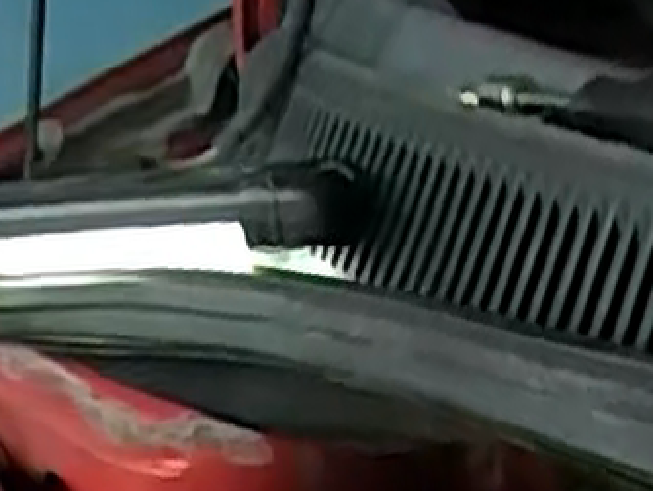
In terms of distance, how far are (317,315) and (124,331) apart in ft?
0.305

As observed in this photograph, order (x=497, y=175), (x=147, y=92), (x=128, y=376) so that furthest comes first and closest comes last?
(x=147, y=92) → (x=128, y=376) → (x=497, y=175)

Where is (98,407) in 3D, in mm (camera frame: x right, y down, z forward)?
(-94, 68, 608)

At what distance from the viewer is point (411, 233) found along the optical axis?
1.734ft

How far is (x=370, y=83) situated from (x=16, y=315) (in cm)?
16.6

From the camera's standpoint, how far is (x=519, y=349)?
1.393 feet

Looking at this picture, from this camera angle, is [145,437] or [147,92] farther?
[147,92]

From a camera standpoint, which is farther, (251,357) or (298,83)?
(298,83)

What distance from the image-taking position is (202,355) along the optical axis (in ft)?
1.753

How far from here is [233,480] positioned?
591mm

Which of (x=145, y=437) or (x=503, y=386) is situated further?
(x=145, y=437)

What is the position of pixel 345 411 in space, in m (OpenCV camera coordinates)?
(0.007, 0.061, 0.527)

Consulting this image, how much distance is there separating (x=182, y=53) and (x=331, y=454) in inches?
8.64

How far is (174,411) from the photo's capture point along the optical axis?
58.8 centimetres

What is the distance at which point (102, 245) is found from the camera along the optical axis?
54.3cm

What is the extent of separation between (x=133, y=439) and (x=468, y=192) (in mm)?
187

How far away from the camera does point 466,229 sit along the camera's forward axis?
1.707ft

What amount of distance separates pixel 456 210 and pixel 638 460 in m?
0.149

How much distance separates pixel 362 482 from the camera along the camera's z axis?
620mm

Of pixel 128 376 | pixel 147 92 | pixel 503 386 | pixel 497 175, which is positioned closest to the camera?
pixel 503 386

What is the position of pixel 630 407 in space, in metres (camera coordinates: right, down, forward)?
(0.083, 0.044, 0.389)

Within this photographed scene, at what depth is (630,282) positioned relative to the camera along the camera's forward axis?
0.454 meters
